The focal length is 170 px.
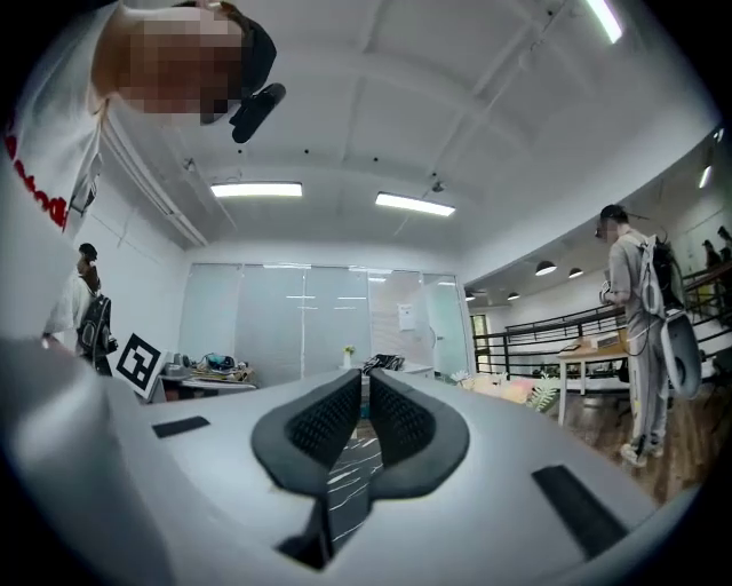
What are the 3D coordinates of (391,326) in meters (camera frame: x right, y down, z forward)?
(0.450, 0.680, 2.945)

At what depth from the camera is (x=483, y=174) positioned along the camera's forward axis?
8.152ft

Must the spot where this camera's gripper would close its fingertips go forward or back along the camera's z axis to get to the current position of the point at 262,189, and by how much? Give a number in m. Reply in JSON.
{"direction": "forward", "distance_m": 1.666}

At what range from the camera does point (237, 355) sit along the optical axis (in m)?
2.179

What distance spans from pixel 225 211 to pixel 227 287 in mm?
1261

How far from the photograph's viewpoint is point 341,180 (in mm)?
2592

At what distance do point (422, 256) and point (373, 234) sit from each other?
3.768ft

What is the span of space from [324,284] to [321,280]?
73 mm

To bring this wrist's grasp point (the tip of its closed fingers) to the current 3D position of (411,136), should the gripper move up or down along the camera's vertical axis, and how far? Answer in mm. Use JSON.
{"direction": "up", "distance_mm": 2274}

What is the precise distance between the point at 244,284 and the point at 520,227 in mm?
4735

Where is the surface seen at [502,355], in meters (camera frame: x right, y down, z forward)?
(2.569, 1.271, 2.615)

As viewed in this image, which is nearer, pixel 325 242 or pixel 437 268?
pixel 325 242

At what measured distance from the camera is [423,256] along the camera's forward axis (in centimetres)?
353.9

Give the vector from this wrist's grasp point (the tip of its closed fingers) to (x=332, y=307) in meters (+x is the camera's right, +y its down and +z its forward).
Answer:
(-0.552, 0.269, 2.699)

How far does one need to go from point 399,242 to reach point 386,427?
365.6cm

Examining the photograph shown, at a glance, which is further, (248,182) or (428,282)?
(428,282)

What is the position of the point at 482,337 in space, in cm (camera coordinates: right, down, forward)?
(245.3, 104.1, 316.6)

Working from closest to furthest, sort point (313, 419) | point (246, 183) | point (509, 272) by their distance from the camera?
1. point (313, 419)
2. point (246, 183)
3. point (509, 272)

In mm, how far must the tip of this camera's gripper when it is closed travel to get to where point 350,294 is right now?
2844

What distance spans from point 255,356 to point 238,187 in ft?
7.785

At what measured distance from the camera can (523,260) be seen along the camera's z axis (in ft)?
7.655

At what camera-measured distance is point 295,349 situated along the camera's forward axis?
2.471m

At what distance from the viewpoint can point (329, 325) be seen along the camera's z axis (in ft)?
8.893

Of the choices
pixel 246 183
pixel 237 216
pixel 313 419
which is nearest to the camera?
pixel 313 419

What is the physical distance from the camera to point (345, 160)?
7.758 feet

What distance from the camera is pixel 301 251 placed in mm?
2943

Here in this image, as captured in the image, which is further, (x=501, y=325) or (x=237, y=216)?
(x=501, y=325)
